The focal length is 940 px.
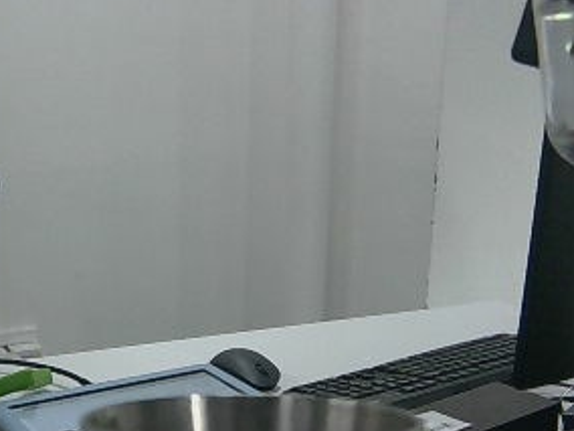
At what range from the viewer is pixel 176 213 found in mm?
2740

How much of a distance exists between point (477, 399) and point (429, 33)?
4.670 feet

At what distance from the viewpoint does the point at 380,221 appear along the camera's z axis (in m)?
2.480

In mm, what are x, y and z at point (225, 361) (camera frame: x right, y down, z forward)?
(-80, 191, 1222)

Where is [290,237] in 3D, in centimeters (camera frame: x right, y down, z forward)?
(0.7, 6.4, 268.3)

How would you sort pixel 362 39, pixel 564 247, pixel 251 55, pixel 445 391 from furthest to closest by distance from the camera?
1. pixel 251 55
2. pixel 362 39
3. pixel 445 391
4. pixel 564 247

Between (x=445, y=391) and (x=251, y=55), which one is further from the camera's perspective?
(x=251, y=55)

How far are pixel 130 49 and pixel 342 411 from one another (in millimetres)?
2538

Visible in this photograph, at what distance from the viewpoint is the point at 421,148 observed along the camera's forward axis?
234.6cm

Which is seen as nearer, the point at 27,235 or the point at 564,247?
the point at 564,247

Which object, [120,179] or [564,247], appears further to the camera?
[120,179]

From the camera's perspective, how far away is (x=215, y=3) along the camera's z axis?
271.2 cm

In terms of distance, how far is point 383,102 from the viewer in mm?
2445

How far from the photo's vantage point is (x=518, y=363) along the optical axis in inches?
34.02

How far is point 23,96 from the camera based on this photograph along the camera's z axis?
2.461m

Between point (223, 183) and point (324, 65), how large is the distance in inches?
18.92

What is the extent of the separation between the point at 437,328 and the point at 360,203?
1.033 metres

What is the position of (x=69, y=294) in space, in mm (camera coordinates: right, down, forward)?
(-613, 221, 2603)

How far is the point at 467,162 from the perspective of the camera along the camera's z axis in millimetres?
2353

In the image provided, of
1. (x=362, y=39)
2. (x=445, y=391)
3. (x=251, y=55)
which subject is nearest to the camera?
(x=445, y=391)

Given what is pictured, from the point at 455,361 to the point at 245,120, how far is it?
163.8 centimetres

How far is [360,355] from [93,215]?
4.672 feet

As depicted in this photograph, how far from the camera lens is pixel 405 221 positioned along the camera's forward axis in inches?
94.76
